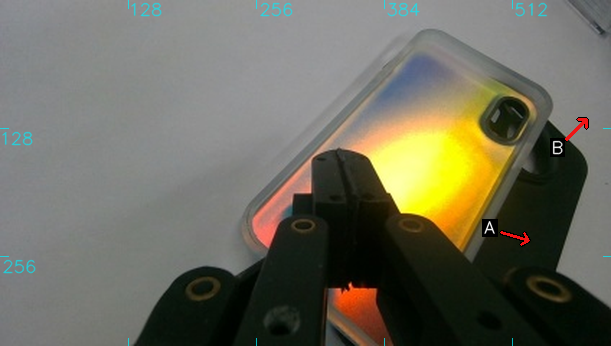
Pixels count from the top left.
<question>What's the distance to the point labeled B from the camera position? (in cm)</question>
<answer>That's 20.6cm.</answer>
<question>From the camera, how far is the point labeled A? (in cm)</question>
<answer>Roughly 14.4cm.</answer>
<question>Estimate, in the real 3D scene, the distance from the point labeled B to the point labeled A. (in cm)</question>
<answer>Looks like 12.3cm.</answer>
